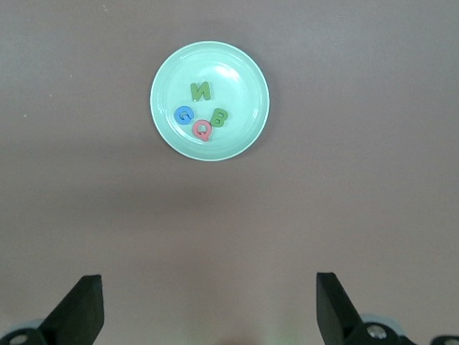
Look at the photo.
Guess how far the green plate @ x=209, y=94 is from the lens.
Somewhere near 620 millimetres.

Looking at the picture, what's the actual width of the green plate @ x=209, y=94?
Looks like 197 millimetres.

